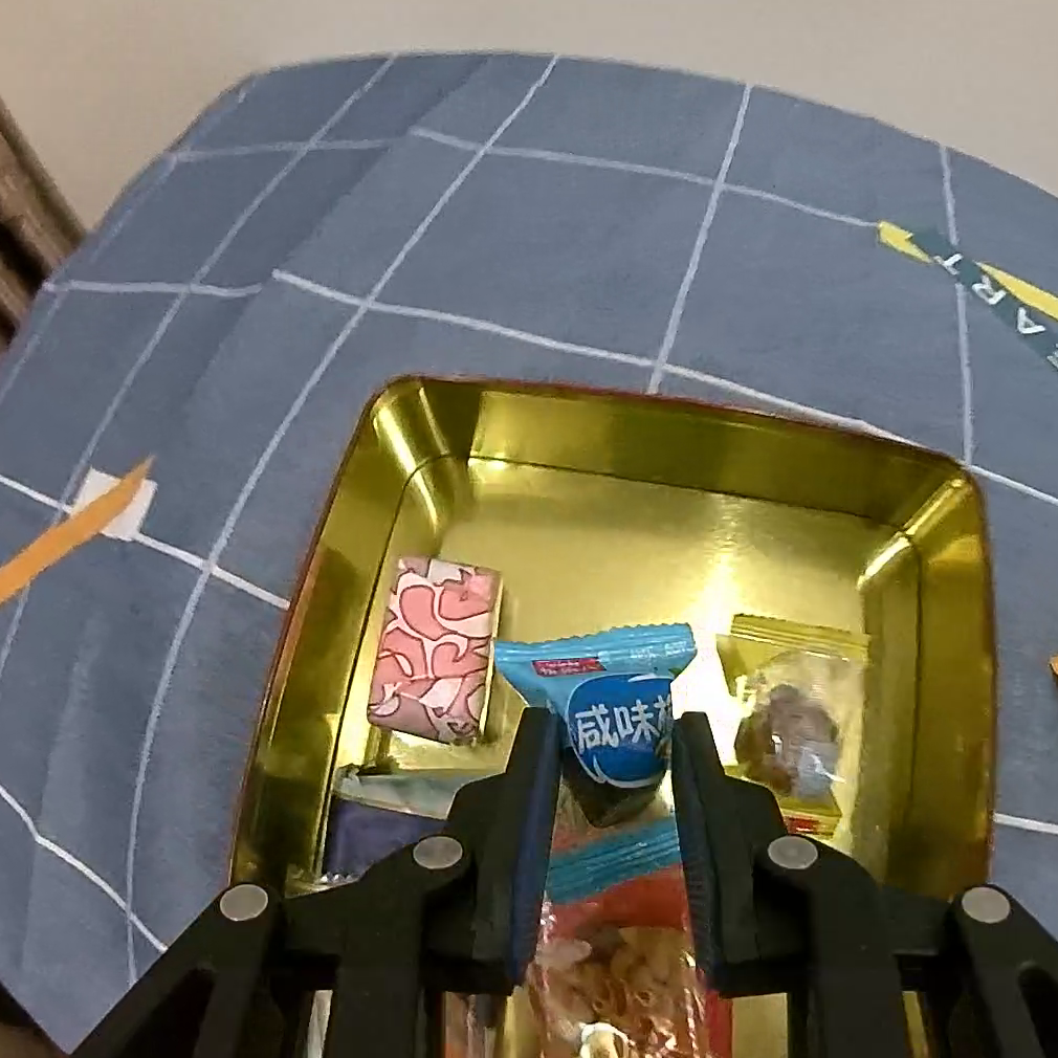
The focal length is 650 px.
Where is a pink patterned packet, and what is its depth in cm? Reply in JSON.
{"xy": [438, 648], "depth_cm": 16.6}
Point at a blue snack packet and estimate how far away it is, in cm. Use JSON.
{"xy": [614, 728], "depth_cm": 11.9}
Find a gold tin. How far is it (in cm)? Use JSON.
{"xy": [934, 524], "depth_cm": 18.4}
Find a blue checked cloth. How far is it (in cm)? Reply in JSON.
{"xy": [577, 251], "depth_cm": 25.8}
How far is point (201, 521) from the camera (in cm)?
19.3
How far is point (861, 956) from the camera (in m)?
0.055
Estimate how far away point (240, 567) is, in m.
0.189
